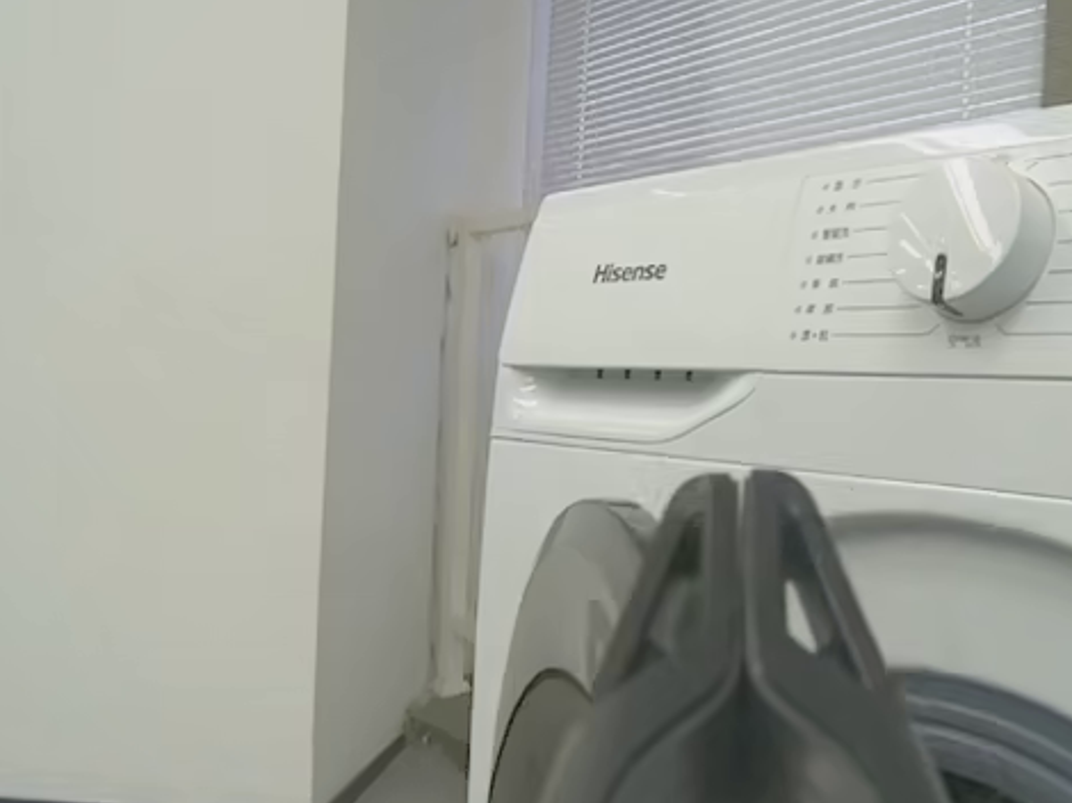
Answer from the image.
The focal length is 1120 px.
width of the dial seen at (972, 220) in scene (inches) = 1.9
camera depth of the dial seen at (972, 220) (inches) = 12.9
